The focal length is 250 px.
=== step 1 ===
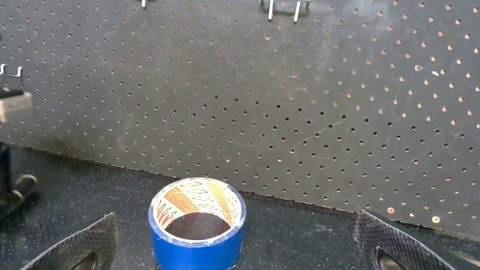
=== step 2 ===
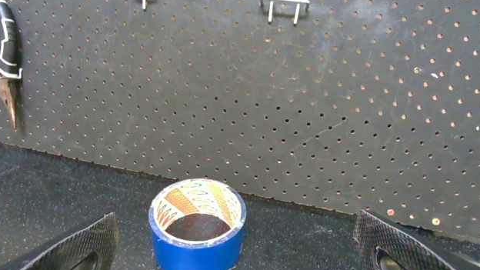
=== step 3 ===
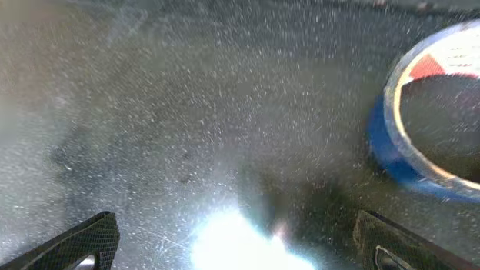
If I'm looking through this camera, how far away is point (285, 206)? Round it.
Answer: ~18 cm
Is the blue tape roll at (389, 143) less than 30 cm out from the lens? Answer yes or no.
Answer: yes
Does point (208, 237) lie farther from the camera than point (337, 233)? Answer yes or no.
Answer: yes
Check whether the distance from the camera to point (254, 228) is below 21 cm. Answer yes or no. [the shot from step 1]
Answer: no
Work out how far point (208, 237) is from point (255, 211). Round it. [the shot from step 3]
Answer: ~4 cm
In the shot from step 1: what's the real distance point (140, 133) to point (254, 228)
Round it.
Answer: ~20 cm
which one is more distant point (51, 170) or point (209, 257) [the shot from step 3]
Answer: point (51, 170)
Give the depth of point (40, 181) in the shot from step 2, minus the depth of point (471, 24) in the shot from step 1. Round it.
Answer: 5 cm
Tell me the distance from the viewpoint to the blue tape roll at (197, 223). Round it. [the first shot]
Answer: ~28 cm
